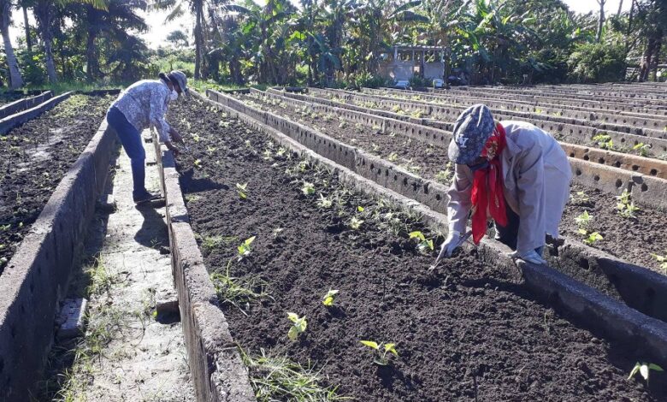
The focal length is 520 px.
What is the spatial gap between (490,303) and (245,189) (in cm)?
325

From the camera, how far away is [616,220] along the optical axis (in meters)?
4.62

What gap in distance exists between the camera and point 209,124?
35.0ft

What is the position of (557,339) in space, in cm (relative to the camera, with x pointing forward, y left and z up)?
(267, -115, -71)

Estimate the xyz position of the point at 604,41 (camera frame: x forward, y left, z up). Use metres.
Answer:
(28.77, -15.02, 8.85)

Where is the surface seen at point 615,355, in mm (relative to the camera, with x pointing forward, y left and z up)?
(2537, -1379, -755)

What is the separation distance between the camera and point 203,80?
99.0ft

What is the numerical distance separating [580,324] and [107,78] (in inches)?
1296

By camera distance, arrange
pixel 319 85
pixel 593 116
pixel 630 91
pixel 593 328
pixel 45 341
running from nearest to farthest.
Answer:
pixel 593 328, pixel 45 341, pixel 593 116, pixel 630 91, pixel 319 85

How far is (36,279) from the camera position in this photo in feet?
11.0

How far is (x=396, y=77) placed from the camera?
28344 millimetres

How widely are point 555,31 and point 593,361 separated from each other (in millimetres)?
30107

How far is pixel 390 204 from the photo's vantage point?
181 inches

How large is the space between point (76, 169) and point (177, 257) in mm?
2966

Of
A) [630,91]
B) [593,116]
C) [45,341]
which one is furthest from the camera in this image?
[630,91]

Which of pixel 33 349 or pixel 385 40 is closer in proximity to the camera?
pixel 33 349

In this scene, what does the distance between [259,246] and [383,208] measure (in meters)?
1.24

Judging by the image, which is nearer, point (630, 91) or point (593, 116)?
point (593, 116)

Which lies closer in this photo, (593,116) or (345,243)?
(345,243)

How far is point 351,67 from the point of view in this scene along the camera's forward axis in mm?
29312

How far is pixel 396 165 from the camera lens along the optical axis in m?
6.09

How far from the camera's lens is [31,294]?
319 cm

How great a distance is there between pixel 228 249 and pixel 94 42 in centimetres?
3137
